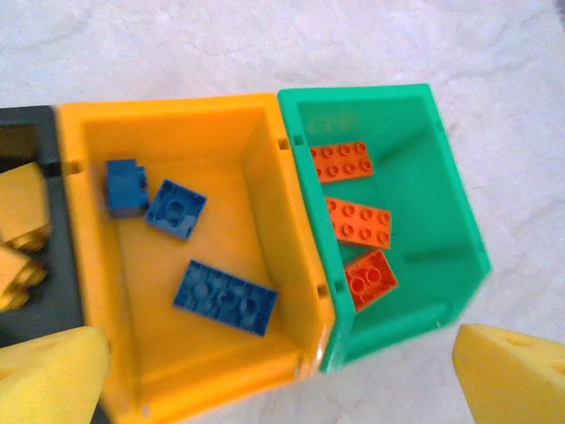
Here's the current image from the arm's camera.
what depth is the yellow-orange bin at (179, 364) at
(Unit: m) Answer in a sentence.
Relative to the camera, the yellow-orange bin at (179, 364) sits at a depth of 0.230 meters.
What is the maximum extent of the blue brick at (213, 293) (m)? Answer in a sentence.
Based on the photo, the length of the blue brick at (213, 293) is estimated at 0.063 meters.
Check which of the blue brick at (213, 293) and the orange brick at (344, 161) is farther from the camera. Answer in a sentence.
Between the orange brick at (344, 161) and the blue brick at (213, 293), the one that lies farther from the camera is the orange brick.
Determine the physical width of the blue brick at (213, 293). (Unit: m) Answer in a sentence.
The width of the blue brick at (213, 293) is 0.029 meters.
